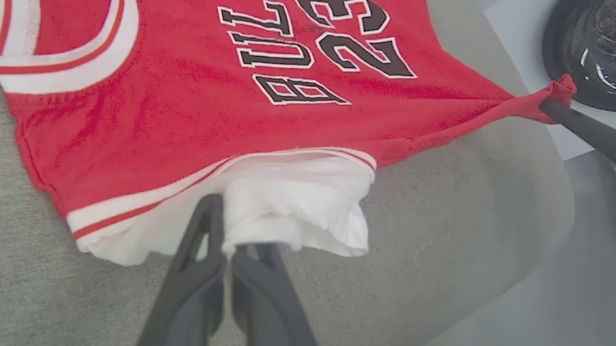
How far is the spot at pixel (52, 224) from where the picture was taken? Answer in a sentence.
The spot at pixel (52, 224) appears at a camera distance of 176 mm.

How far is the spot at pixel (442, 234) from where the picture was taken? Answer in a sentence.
The spot at pixel (442, 234) appears at a camera distance of 367 mm.

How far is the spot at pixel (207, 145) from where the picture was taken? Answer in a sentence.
The spot at pixel (207, 145) appears at a camera distance of 236 mm.

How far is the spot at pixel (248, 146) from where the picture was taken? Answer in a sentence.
The spot at pixel (248, 146) appears at a camera distance of 248 mm.

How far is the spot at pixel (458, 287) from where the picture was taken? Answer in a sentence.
The spot at pixel (458, 287) appears at a camera distance of 362 mm.

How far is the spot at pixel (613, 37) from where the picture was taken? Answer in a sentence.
The spot at pixel (613, 37) appears at a camera distance of 1156 mm.

